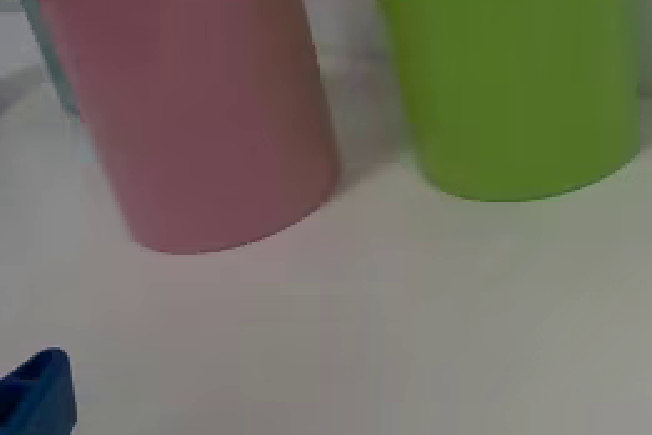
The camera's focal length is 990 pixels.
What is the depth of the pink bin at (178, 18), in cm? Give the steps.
Physical size ~ 13.9 cm
Edges: (73, 83), (303, 15)
Apparent size = sqrt((303 - 73)**2 + (83 - 15)**2) = 240 px
Distance = focal length * physical size / apparent size = 990 * 13.9 / 240 = 57.3 cm
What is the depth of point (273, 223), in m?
0.608
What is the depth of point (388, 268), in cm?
54.7
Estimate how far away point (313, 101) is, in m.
0.618
